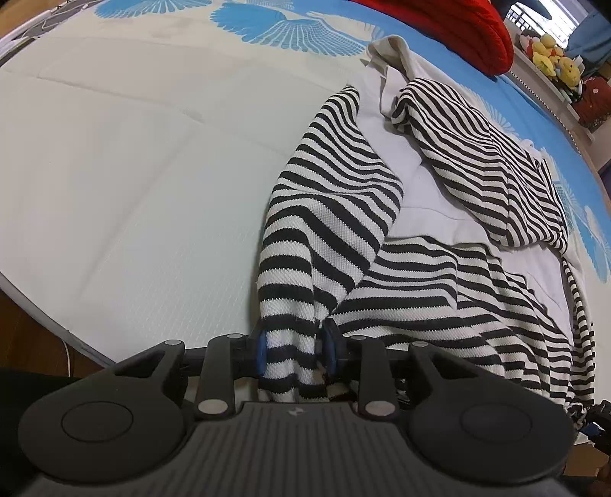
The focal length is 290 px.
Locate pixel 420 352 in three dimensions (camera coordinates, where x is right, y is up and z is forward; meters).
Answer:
(0.042, -0.033, 0.087)

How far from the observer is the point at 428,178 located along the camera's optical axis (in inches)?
9.99

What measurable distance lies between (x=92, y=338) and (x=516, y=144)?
551mm

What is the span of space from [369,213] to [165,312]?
138mm

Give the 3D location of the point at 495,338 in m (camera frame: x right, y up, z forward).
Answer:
(0.165, -0.069, 0.188)

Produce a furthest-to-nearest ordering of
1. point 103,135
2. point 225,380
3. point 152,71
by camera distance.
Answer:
point 152,71
point 103,135
point 225,380

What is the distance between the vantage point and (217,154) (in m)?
0.211

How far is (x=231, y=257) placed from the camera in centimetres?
18.2

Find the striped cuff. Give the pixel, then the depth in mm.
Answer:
(290, 355), 123 mm

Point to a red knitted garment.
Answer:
(458, 19)

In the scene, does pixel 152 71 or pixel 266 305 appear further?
pixel 152 71

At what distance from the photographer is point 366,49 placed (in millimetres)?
384

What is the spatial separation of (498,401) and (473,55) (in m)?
0.984

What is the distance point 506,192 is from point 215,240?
0.951 ft

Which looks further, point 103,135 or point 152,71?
point 152,71

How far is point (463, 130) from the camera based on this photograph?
279 millimetres

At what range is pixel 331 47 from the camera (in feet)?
1.141

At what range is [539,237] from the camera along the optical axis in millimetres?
259

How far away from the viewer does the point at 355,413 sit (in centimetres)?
5.9

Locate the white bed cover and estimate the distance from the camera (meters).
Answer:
(114, 190), 0.176 meters
